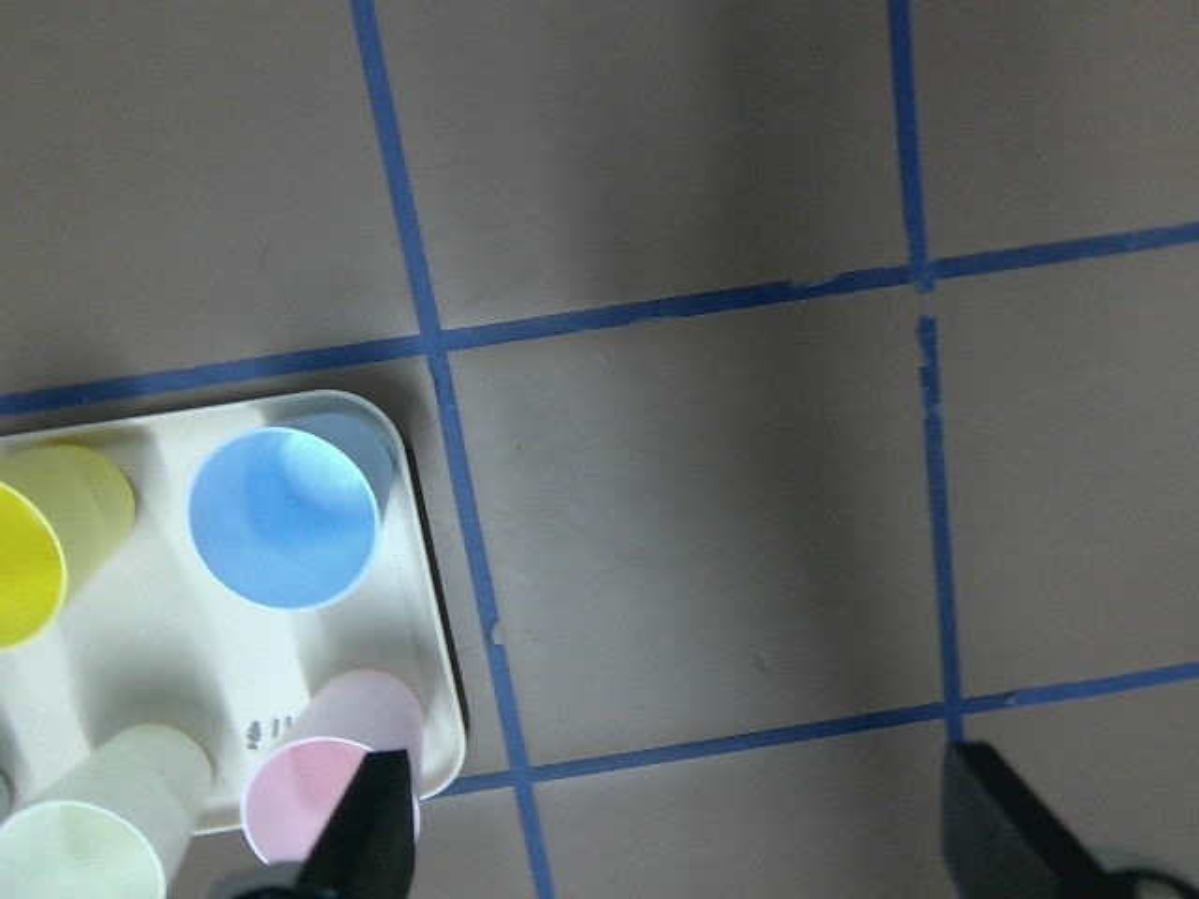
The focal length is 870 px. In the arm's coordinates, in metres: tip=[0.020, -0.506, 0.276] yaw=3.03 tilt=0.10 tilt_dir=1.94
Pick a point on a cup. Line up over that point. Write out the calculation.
Cup: at (105, 834)
Going straight down, the gripper lands at: (608, 457)
Offset right in the image: about -0.226 m
Offset up in the image: about -0.146 m
Image right, in the arm's axes = (cos(yaw), sin(yaw)) = (cos(3.03), sin(3.03)) = (-0.994, 0.111)
Image up, in the arm's axes = (-sin(yaw), cos(yaw)) = (-0.111, -0.994)
Move = offset right * image right + offset up * image up = -0.226 * (-0.994, 0.111) + (-0.146) * (-0.111, -0.994) = (0.241, 0.120) m
Target = tip + move = (0.020, -0.506) + (0.241, 0.120) = (0.261, -0.386) m
Length of the move = sqrt(0.241^2 + 0.120^2) = 0.269 m
Lined up before moving (within 0.02 m)? 0.269 >= 0.02, so no
